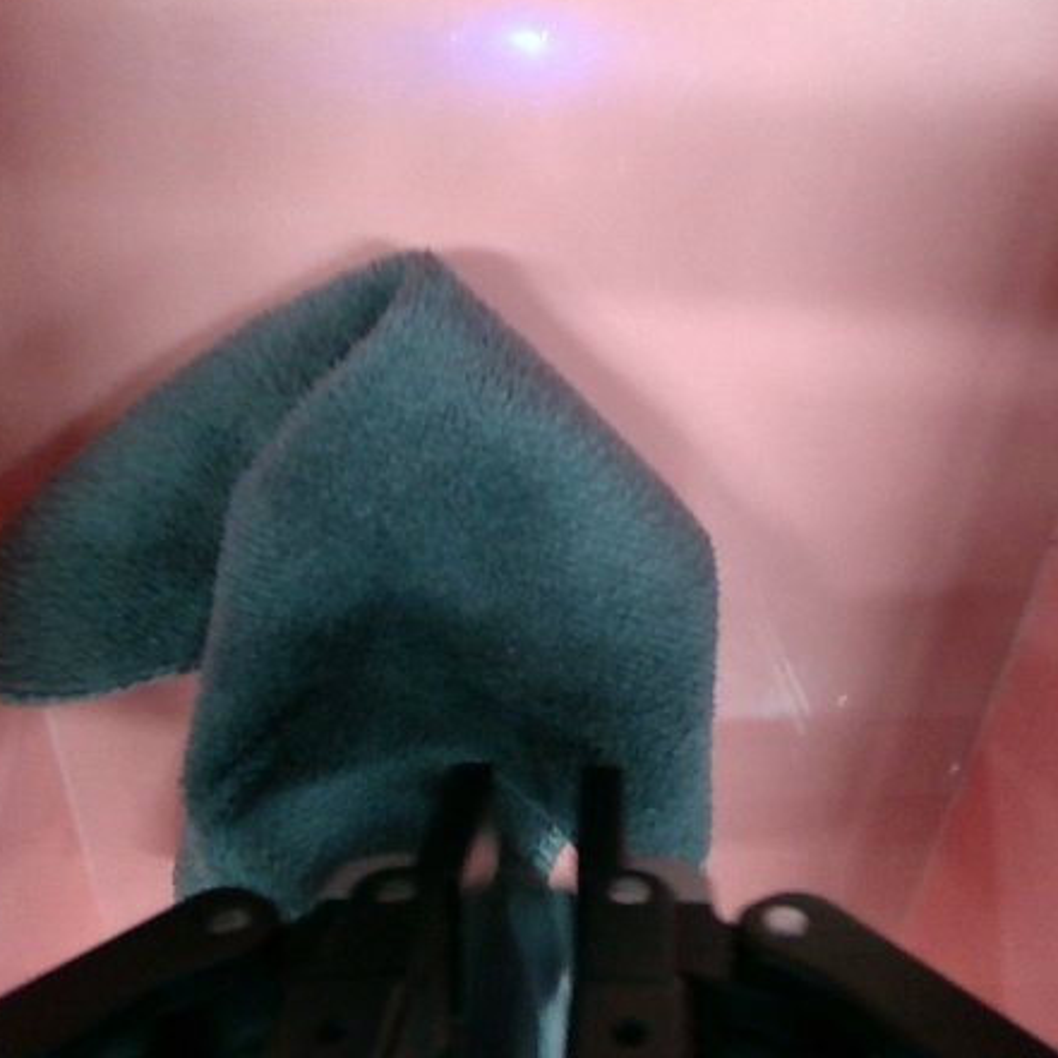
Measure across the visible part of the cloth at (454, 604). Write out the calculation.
True span ≈ 10.5 cm
Edge pixels: (178, 859), (628, 444)
Span in pixels = sqrt((628 - 178)^2 + (859 - 444)^2) = 612 px
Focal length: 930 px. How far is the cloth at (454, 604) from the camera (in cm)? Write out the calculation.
Depth = focal length * true span / span in pixels = 930 * 10.5 / 612 = 16.0 cm
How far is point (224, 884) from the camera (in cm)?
14.9
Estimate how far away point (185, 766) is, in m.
0.15
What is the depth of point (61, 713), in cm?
20.3
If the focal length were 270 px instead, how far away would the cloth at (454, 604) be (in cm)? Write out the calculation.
Depth = focal length * true span / span in pixels = 270 * 10.5 / 612 = 4.6 cm
